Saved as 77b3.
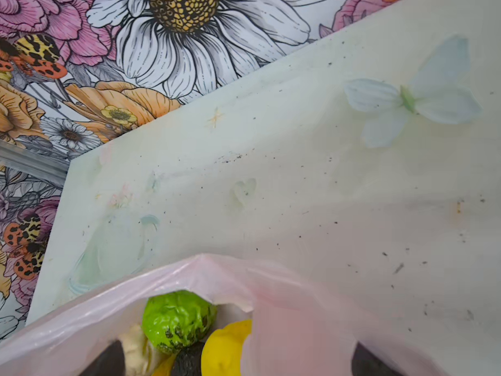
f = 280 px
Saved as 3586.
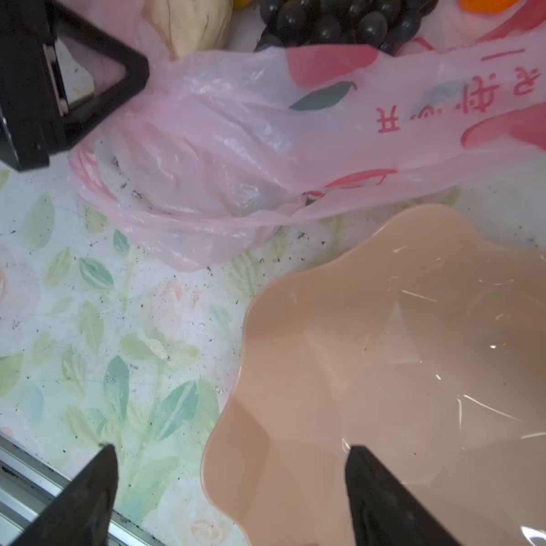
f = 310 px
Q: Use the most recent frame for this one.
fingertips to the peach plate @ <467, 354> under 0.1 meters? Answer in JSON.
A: {"value": false}
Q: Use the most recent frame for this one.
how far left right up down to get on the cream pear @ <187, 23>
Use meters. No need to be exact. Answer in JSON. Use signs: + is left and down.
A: {"left_m": 0.03, "down_m": -0.14}
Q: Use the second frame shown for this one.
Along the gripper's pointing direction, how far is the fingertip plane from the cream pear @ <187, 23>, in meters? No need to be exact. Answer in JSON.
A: {"value_m": 0.19}
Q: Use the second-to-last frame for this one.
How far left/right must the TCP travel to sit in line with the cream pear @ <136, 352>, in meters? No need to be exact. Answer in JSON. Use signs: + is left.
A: {"left_m": 0.10}
